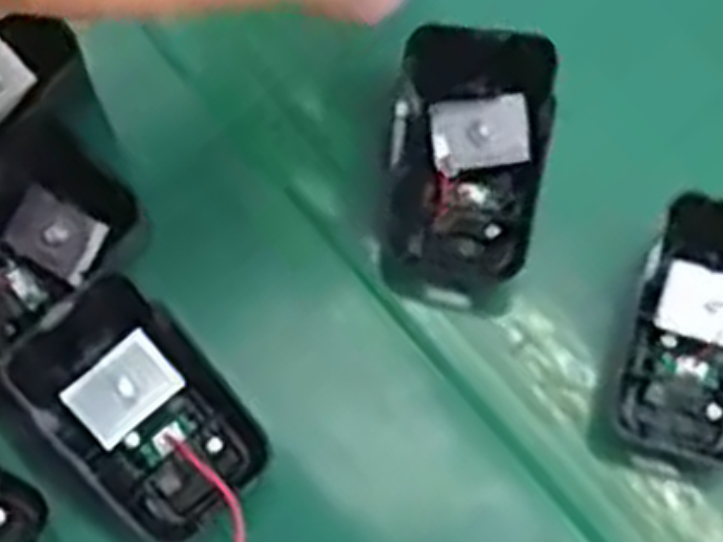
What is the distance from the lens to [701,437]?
38.6 centimetres

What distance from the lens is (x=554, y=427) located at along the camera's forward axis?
396mm

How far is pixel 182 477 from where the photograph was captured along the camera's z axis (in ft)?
1.229

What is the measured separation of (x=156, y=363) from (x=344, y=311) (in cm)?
5.7

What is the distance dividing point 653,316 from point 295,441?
0.345ft

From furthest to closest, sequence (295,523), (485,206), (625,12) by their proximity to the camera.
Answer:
(625,12) > (485,206) > (295,523)

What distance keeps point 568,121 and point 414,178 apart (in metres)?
0.172

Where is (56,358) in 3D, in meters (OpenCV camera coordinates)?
(-0.081, 0.023, 0.358)

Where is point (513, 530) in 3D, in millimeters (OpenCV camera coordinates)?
(41, 70, 373)

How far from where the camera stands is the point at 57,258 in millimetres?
379

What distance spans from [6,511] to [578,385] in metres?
0.166

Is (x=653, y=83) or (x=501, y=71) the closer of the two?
(x=501, y=71)

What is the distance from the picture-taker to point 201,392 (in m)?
0.369

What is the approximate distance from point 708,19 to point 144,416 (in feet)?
0.986

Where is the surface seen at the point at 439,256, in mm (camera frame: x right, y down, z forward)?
(23, -4, 402)

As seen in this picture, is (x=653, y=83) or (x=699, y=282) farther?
(x=653, y=83)

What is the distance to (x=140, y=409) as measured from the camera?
0.368 meters

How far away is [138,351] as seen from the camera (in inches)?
14.51

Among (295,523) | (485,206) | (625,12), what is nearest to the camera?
(295,523)

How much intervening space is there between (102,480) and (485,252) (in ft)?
0.421

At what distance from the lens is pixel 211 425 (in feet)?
1.206

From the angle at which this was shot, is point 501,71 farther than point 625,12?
No

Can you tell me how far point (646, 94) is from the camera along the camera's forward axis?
0.557m
